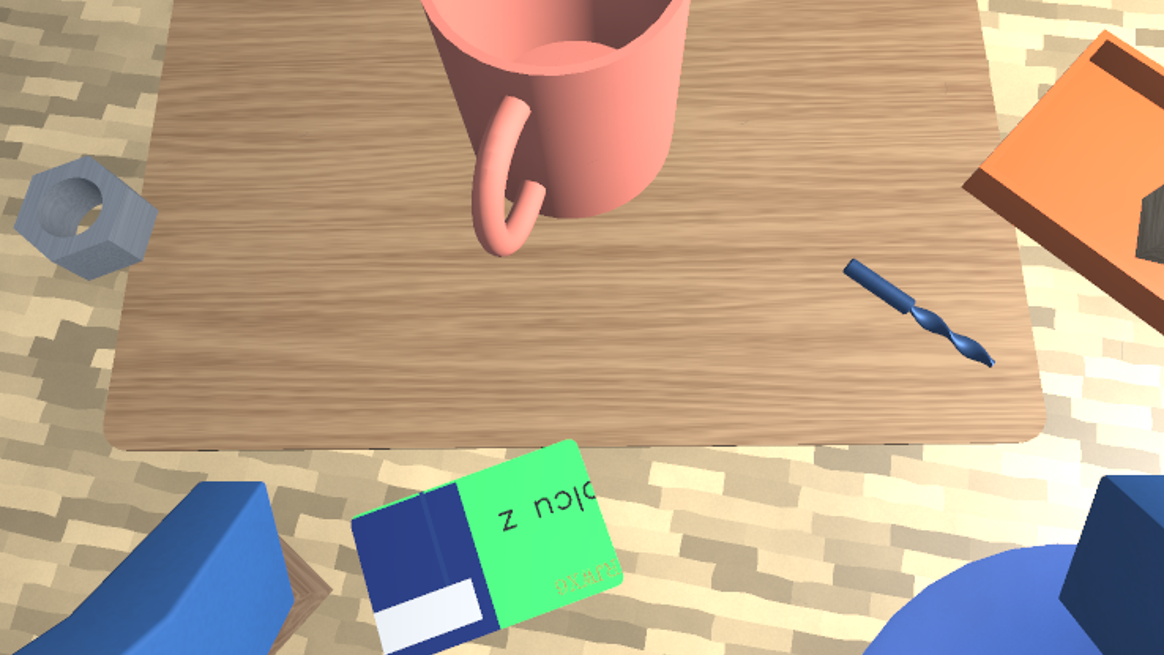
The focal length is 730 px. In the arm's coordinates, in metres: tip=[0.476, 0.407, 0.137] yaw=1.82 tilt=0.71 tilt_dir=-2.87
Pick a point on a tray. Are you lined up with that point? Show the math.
Tray: pixel (1106, 183)
Where the gripper would land if lowered straight down: (638, 549)
Error right in the image ≈ 0.183 m
Error up in the image ≈ 0.134 m
Image right, in the arm's axes = (cos(yaw), sin(yaw)) = (cos(1.82), sin(1.82)) = (-0.247, 0.969)
Image up, in the arm's axes = (-sin(yaw), cos(yaw)) = (-0.969, -0.247)
Move = error right × image right + error up × image up = 0.183 × (-0.247, 0.969) + 0.134 × (-0.969, -0.247) = (-0.175, 0.144) m
Target = tip + move = (0.476, 0.407) + (-0.175, 0.144) = (0.301, 0.551) m
Length of the move = √((-0.175)² + 0.144²) = 0.227 m
Lined up (within 0.02 m)? 0.227 ≥ 0.02, so no
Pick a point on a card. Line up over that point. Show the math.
Card: pixel (485, 553)
Where the gripper would land if lowered straight down: (638, 549)
Error right in the image ≈ -0.054 m
Error up in the image ≈ -0.001 m
Image right, in the arm's axes = (cos(yaw), sin(yaw)) = (cos(1.82), sin(1.82)) = (-0.247, 0.969)
Image up, in the arm's axes = (-sin(yaw), cos(yaw)) = (-0.969, -0.247)
Move = error right × image right + error up × image up = -0.054 × (-0.247, 0.969) + (-0.001) × (-0.969, -0.247) = (0.014, -0.052) m
Target = tip + move = (0.476, 0.407) + (0.014, -0.052) = (0.490, 0.355) m
Length of the move = √(0.014² + (-0.052)²) = 0.054 m
Already lined up (within 0.02 m)? 0.054 ≥ 0.02, so no
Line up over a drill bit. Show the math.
Drill bit: pixel (920, 314)
Where the gripper would land if lowered straight down: (638, 549)
Error right in the image ≈ 0.106 m
Error up in the image ≈ 0.083 m
Image right, in the arm's axes = (cos(yaw), sin(yaw)) = (cos(1.82), sin(1.82)) = (-0.247, 0.969)
Image up, in the arm's axes = (-sin(yaw), cos(yaw)) = (-0.969, -0.247)
Move = error right × image right + error up × image up = 0.106 × (-0.247, 0.969) + 0.083 × (-0.969, -0.247) = (-0.107, 0.082) m
Target = tip + move = (0.476, 0.407) + (-0.107, 0.082) = (0.369, 0.489) m
Length of the move = √((-0.107)² + 0.082²) = 0.135 m
Already lined up (within 0.02 m)? 0.135 ≥ 0.02, so no
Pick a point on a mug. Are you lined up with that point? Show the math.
Mug: pixel (565, 111)
Where the gripper would land if lowered straight down: (638, 549)
Error right in the image ≈ -0.020 m
Error up in the image ≈ 0.127 m
Image right, in the arm's axes = (cos(yaw), sin(yaw)) = (cos(1.82), sin(1.82)) = (-0.247, 0.969)
Image up, in the arm's axes = (-sin(yaw), cos(yaw)) = (-0.969, -0.247)
Move = error right × image right + error up × image up = -0.020 × (-0.247, 0.969) + 0.127 × (-0.969, -0.247) = (-0.118, -0.051) m
Target = tip + move = (0.476, 0.407) + (-0.118, -0.051) = (0.358, 0.356) m
Length of the move = √((-0.118)² + (-0.051)²) = 0.129 m
Lined up (within 0.02 m)? 0.129 ≥ 0.02, so no
